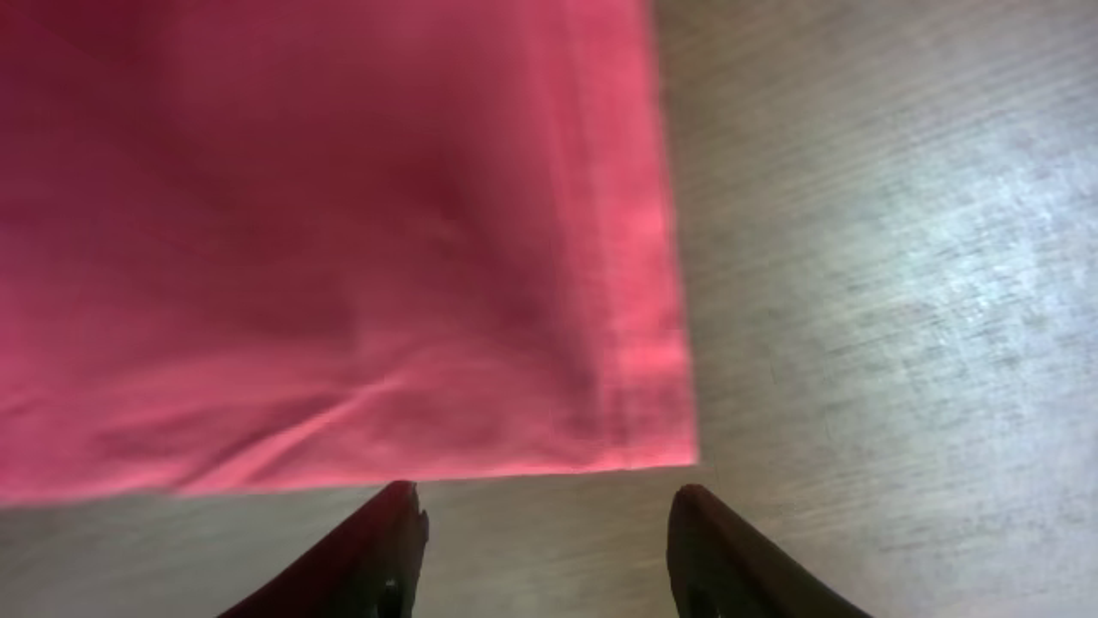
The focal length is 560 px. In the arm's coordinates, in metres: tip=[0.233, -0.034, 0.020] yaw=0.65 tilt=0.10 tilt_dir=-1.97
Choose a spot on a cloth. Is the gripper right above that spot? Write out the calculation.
Cloth: pixel (340, 289)
Spot straight below the gripper: (557, 398)
Offset right in the image ~ -0.045 m
Offset up in the image ~ 0.024 m
Image right, in the arm's axes = (cos(yaw), sin(yaw)) = (cos(0.65), sin(0.65)) = (0.796, 0.605)
Image up, in the arm's axes = (-sin(yaw), cos(yaw)) = (-0.605, 0.796)
Move = offset right * image right + offset up * image up = -0.045 * (0.796, 0.605) + 0.024 * (-0.605, 0.796) = (-0.050, -0.008) m
Target = tip + move = (0.233, -0.034) + (-0.050, -0.008) = (0.183, -0.042) m
Distance to move = sqrt((-0.050)**2 + (-0.008)**2) = 0.051 m
Lined up (within 0.02 m)? 0.051 >= 0.02, so no
